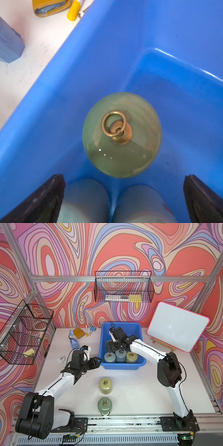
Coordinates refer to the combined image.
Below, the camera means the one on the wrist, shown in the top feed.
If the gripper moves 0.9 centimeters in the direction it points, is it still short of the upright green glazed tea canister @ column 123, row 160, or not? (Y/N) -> Y
